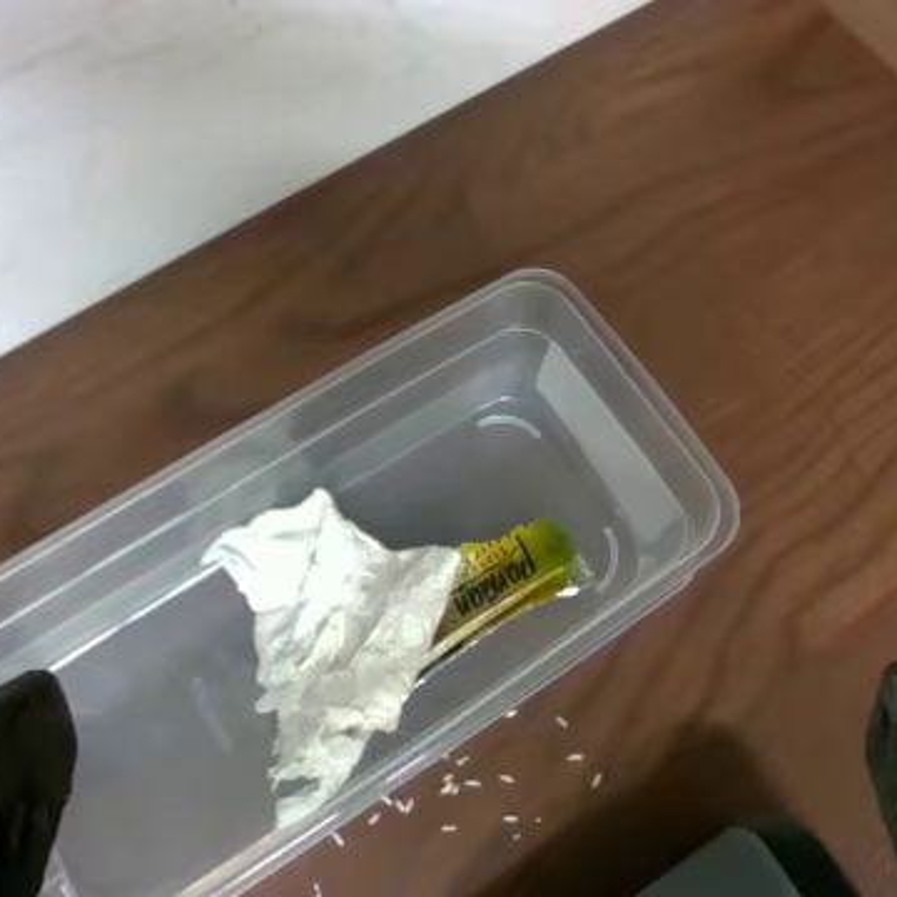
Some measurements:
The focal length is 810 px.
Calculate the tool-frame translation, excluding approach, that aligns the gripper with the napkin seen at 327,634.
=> left by 5.3 centimeters, then down by 13.8 centimeters
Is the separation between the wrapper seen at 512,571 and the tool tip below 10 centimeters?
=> no
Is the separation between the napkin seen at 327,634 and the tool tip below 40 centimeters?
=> yes
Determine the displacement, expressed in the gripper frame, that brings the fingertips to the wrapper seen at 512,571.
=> right by 2.5 centimeters, then down by 13.2 centimeters, then forward by 23.6 centimeters
